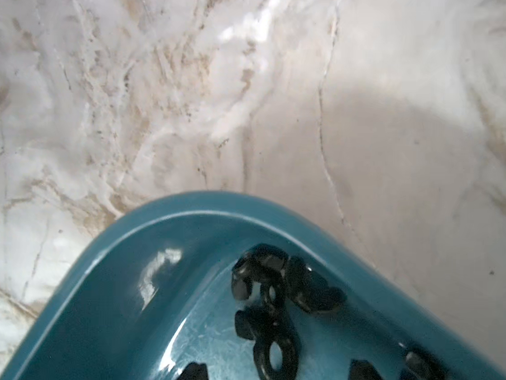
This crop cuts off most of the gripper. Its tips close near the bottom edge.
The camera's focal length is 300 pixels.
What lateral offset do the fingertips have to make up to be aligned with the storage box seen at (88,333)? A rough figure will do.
6 cm left.
